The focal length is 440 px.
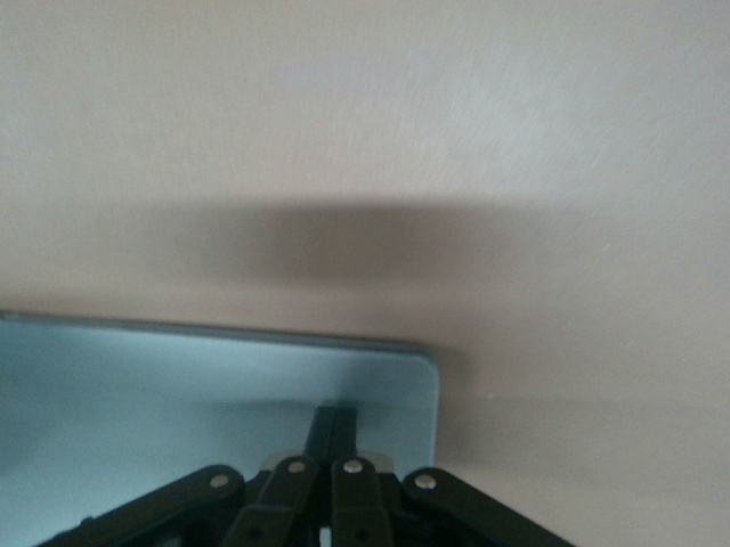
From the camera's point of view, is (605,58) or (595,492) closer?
(605,58)

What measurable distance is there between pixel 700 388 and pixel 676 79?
11.1 centimetres

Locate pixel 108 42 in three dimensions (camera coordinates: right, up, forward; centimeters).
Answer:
(-9.8, 8.8, 16.5)

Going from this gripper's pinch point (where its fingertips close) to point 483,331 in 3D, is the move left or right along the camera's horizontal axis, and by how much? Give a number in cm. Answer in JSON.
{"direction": "right", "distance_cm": 5.5}

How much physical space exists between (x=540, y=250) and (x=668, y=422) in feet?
0.277

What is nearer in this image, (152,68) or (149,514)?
(149,514)

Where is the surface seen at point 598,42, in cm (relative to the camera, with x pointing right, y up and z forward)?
(7.7, 7.8, 14.6)

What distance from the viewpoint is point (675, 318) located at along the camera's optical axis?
16.0 centimetres

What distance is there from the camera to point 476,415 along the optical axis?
17.6 cm

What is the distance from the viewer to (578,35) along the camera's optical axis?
0.146 meters

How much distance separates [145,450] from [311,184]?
0.134 m

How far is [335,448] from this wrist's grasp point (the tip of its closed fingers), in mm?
35

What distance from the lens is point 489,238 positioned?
6.39 inches

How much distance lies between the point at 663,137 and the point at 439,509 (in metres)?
0.140

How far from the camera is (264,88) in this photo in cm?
16.1

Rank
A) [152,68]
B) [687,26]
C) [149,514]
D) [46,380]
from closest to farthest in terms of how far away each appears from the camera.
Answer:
[149,514] → [687,26] → [152,68] → [46,380]

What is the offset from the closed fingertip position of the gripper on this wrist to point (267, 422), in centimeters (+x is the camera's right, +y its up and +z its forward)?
(-2.9, 0.1, 1.2)

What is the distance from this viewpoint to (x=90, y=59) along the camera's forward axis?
0.547 ft

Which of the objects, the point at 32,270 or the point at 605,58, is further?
the point at 32,270

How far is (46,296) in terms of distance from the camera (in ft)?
0.619

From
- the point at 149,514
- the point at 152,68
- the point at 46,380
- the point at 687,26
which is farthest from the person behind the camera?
the point at 46,380

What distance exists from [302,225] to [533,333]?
97 millimetres

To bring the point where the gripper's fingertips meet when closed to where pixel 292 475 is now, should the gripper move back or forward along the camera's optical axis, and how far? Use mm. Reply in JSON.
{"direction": "back", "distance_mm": 50}

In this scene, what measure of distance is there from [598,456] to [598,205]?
0.324 feet

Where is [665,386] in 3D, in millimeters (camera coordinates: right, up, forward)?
(113, -42, 165)

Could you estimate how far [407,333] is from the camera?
0.173 meters

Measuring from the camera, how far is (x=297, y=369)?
0.555ft
